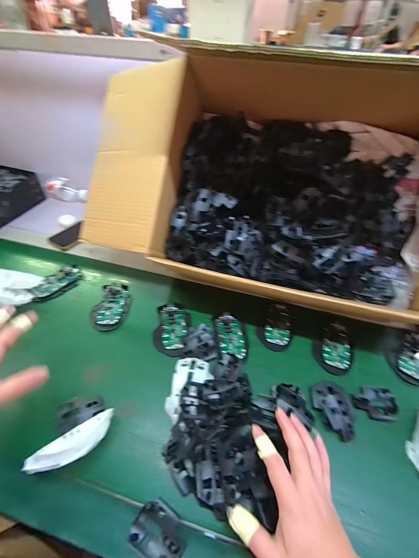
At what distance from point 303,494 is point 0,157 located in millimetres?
1218

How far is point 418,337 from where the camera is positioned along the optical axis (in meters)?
0.492

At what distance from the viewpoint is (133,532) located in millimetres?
312

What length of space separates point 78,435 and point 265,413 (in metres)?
0.272

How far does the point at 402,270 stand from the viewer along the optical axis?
498mm

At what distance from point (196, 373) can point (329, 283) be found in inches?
12.14

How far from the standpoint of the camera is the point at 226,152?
1.670 feet

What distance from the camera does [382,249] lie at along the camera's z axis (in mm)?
495

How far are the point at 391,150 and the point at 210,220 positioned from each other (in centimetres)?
38.1

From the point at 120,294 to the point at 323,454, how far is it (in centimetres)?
45.7

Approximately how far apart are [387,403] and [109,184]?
62.1 cm

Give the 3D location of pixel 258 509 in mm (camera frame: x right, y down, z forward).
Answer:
(61, 287, 319)

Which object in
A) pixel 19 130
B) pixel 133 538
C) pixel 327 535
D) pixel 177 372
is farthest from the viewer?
pixel 19 130

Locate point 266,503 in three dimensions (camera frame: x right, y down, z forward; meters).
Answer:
(0.072, 0.286, 0.326)

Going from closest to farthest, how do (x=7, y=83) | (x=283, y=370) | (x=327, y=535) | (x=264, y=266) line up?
(x=327, y=535), (x=283, y=370), (x=264, y=266), (x=7, y=83)

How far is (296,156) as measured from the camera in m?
0.511

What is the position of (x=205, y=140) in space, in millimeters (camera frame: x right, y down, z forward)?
(-7, -281, 520)

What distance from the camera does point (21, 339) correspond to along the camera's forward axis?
18.93 inches

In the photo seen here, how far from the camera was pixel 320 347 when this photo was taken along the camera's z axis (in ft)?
1.655

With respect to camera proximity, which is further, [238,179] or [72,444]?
[238,179]

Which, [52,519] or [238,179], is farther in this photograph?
[238,179]

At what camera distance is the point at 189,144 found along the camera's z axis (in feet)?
1.686

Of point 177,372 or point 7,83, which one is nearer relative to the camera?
point 177,372
